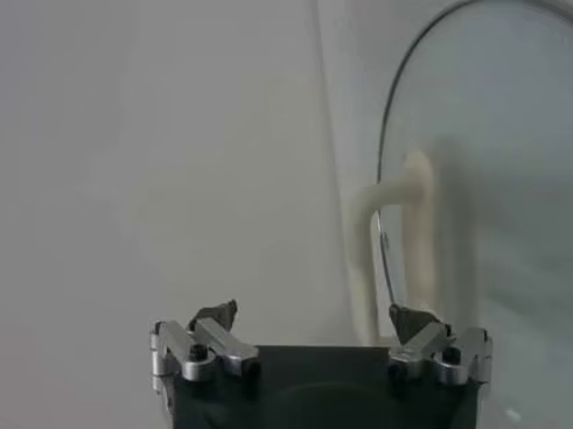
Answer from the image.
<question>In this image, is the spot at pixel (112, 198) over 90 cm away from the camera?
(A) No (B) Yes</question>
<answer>A</answer>
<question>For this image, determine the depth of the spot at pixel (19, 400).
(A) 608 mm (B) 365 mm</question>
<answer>A</answer>
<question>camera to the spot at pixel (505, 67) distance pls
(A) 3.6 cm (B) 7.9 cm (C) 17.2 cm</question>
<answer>C</answer>
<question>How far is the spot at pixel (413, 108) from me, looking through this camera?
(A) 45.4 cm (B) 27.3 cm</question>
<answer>B</answer>
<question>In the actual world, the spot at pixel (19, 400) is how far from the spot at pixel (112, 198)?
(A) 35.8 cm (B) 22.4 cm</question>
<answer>A</answer>
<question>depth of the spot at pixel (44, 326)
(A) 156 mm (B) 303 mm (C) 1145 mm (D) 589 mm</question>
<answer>D</answer>
